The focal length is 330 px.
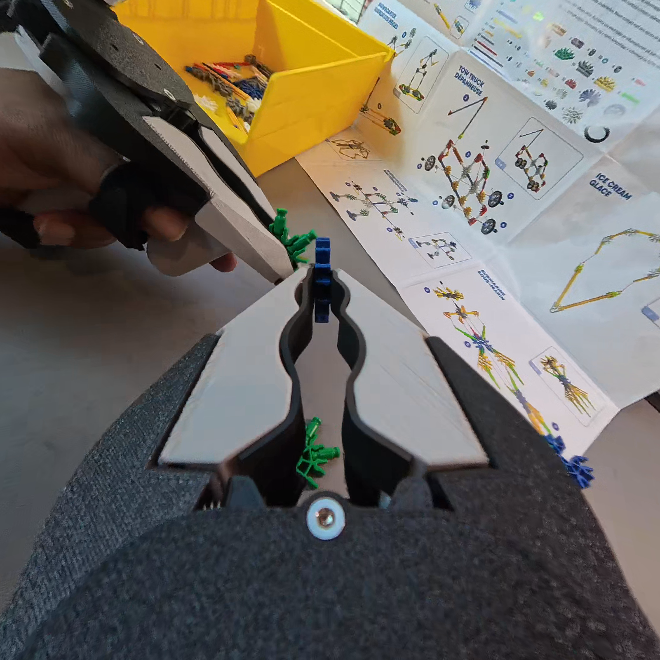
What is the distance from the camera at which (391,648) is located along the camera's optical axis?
4.3 centimetres

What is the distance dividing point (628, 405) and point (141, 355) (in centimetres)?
40.4

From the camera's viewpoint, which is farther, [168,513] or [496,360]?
[496,360]

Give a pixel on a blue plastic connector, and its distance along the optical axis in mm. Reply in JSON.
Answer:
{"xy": [322, 278], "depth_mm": 137}

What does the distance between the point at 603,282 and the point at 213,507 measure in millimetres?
387

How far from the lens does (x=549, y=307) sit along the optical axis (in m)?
0.345

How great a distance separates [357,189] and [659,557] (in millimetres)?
397

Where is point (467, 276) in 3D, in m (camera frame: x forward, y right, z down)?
(0.355, 0.147, -0.060)

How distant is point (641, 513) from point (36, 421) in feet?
1.284

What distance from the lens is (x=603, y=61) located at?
0.916ft

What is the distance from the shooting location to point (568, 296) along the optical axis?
0.335 m

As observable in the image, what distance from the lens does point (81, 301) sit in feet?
0.636

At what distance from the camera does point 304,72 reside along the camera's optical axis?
0.253 metres

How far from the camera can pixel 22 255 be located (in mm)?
195

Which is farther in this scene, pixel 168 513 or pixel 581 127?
pixel 581 127

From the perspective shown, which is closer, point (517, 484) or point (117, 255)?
point (517, 484)

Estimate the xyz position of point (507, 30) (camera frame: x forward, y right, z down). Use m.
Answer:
(0.312, 0.177, -0.302)

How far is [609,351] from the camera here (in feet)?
1.042
